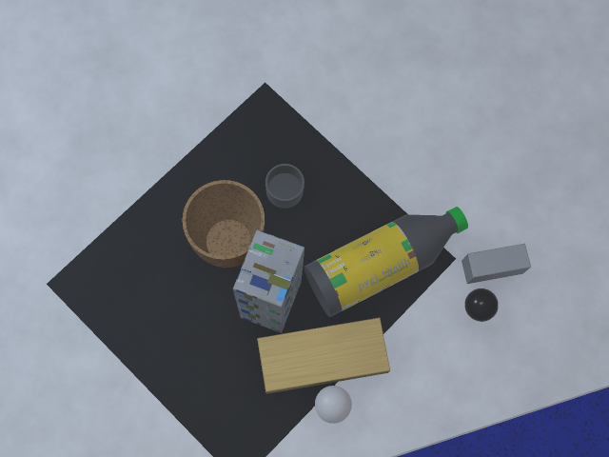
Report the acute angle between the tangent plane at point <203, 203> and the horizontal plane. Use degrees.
85 deg.
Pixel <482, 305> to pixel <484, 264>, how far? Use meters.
0.05 m.
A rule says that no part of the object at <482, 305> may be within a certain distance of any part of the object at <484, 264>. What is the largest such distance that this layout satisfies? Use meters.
0.01 m.
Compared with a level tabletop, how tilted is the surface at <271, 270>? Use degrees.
0 deg.
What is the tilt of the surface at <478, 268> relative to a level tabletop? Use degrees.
1 deg.
